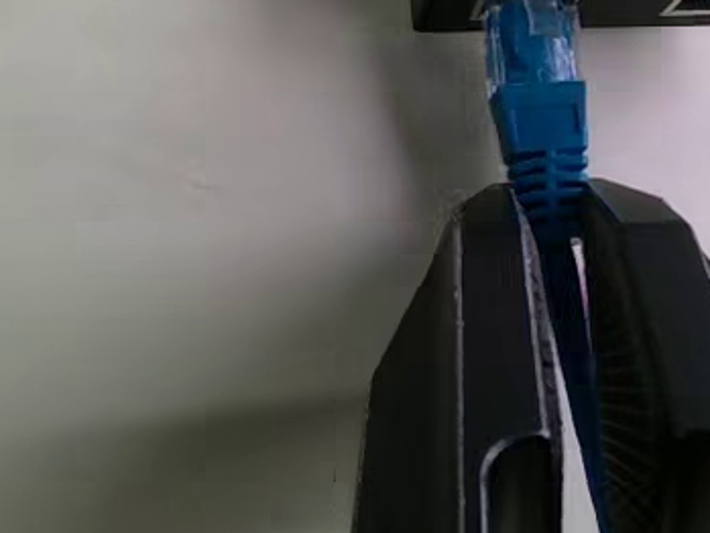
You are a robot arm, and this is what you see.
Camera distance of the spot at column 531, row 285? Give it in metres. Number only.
0.073
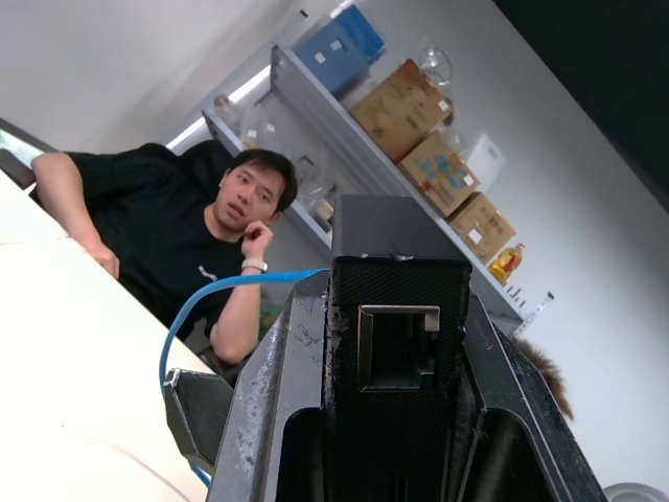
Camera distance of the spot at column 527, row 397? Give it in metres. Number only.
0.062
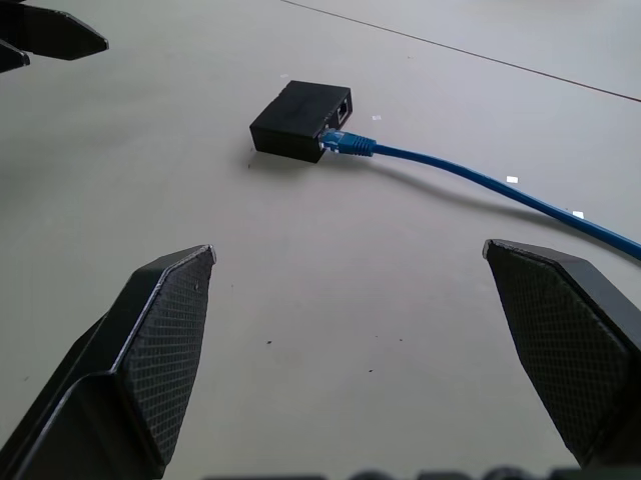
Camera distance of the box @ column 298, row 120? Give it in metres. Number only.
0.242
